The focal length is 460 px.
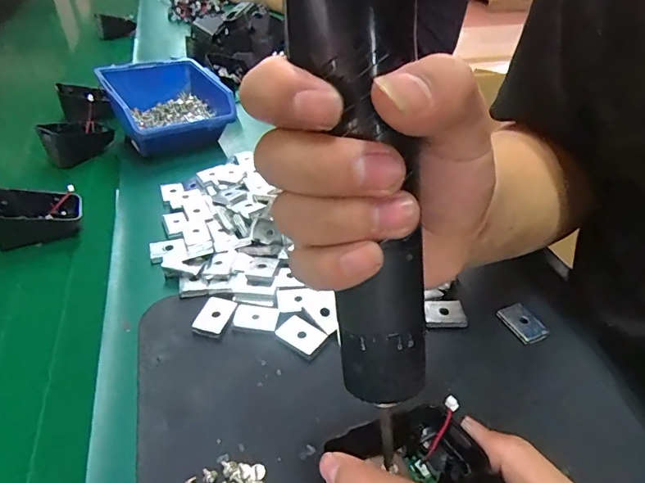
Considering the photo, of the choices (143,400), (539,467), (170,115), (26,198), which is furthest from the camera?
(170,115)

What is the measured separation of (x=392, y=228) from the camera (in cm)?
14.5

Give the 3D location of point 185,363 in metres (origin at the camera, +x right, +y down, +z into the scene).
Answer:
(-0.082, 0.073, 0.275)

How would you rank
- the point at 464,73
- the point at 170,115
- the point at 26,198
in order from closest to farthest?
the point at 464,73
the point at 26,198
the point at 170,115

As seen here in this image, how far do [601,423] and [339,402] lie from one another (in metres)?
0.15

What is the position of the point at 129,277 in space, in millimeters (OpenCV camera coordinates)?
(-142, 27, 336)

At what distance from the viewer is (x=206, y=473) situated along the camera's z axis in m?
0.22

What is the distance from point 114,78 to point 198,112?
9.4cm

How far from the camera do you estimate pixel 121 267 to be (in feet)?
1.13

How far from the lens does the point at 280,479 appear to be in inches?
8.82

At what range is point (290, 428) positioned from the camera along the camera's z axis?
0.804ft

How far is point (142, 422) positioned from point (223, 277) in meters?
0.11

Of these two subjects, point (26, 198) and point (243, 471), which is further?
point (26, 198)

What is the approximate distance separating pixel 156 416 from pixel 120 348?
6.1cm

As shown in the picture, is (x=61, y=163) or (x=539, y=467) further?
(x=61, y=163)

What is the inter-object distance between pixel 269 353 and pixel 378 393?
0.12 meters

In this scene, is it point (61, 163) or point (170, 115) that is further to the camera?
point (170, 115)

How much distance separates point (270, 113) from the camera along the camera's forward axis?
5.56 inches

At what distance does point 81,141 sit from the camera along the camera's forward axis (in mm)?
473

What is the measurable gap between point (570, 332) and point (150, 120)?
0.46 m

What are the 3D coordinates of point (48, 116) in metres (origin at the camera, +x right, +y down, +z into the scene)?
(-1.233, -0.563, 2.067)

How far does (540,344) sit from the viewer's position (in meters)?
0.29

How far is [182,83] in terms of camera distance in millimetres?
536
